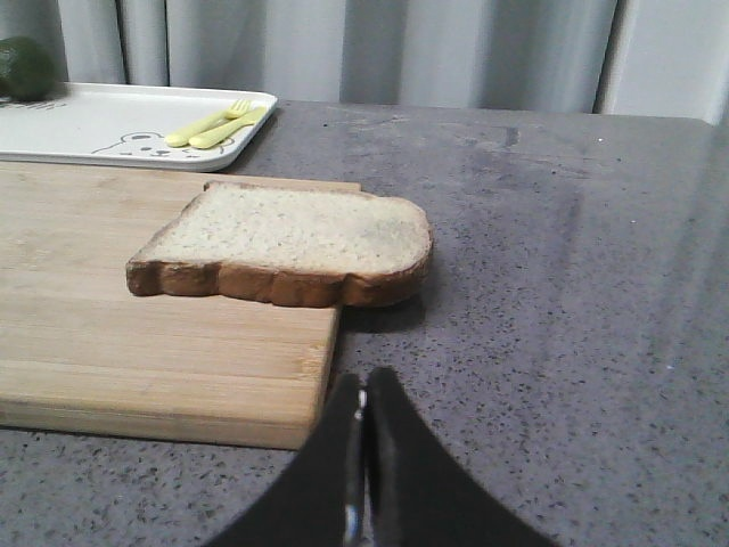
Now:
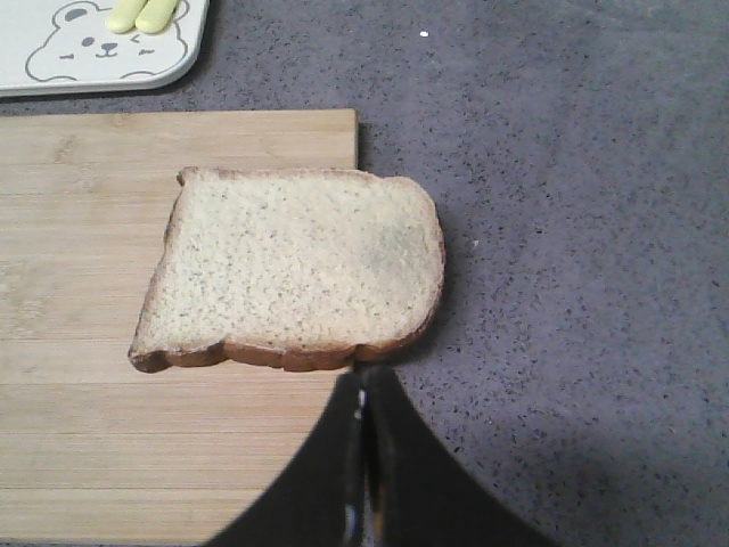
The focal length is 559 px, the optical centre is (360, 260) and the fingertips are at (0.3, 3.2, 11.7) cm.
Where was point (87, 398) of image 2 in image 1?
[69, 306]
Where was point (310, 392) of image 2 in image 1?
[294, 319]
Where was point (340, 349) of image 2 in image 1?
[330, 274]
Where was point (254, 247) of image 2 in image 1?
[261, 220]
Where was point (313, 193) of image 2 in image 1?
[320, 199]
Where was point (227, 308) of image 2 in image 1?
[228, 246]
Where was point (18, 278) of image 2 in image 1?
[36, 238]
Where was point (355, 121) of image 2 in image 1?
[360, 187]
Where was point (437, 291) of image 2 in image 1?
[425, 253]
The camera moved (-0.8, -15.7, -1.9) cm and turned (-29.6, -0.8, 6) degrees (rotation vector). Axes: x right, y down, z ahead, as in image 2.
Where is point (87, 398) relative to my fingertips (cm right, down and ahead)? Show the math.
In image 1: (69, 306)
Lens distortion: small
With the camera's turn undone = (69, 306) rotated by (29.6, 0.8, -6) degrees = (46, 36)
Disparity in y = 36 - 398 = -362 px
Pixels from centre = 36 - 260 = -224 px
Depth = (focal length * move down - pixels from centre * move ahead) / disparity = (559 * (-15.7) - (-224) * (-1.9)) / (-362) = (-8776.3 - 425.6) / (-362) = -9201.9 / (-362) = 25.4 cm
Right of the camera = (x - centre x) * depth / focal length = (87 - 360) * 25.4 / 559 = -12.4 cm
Down from the camera = (y - centre y) * depth / focal length = (398 - 260) * 25.4 / 559 = 6.3 cm
From the fingertips = (right, down, depth) - fingertips = (-12.4, 6.3, 25.4) - (0.3, 3.2, 11.7) = (-12.7, 3.1, 13.7) cm
Would the fingertips close on that exact spot? no
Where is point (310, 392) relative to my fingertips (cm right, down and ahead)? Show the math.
In image 1: (294, 319)
Lens distortion: small
With the camera's turn undone = (294, 319) rotated by (29.6, 0.8, -6) degrees = (288, 24)
Disparity in y = 24 - 392 = -368 px
Pixels from centre = 24 - 260 = -236 px
Depth = (focal length * move down - pixels from centre * move ahead) / disparity = (559 * (-15.7) - (-236) * (-1.9)) / (-368) = (-8776.3 - 448.4) / (-368) = -9224.7 / (-368) = 25.1 cm
Right of the camera = (x - centre x) * depth / focal length = (310 - 360) * 25.1 / 559 = -2.2 cm
Down from the camera = (y - centre y) * depth / focal length = (392 - 260) * 25.1 / 559 = 5.9 cm
From the fingertips = (right, down, depth) - fingertips = (-2.2, 5.9, 25.1) - (0.3, 3.2, 11.7) = (-2.5, 2.7, 13.4) cm
Would the fingertips close on that exact spot? no
